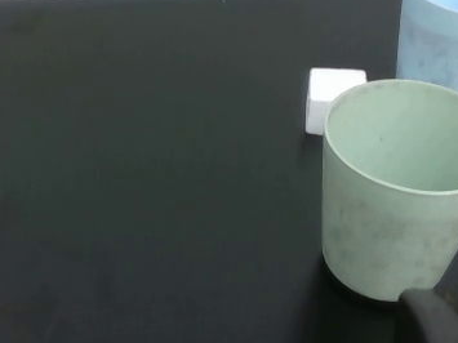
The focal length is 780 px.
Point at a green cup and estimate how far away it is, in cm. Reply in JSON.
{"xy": [417, 154], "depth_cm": 38.5}
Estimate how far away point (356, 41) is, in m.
0.57
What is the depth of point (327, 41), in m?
0.57
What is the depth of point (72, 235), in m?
0.42
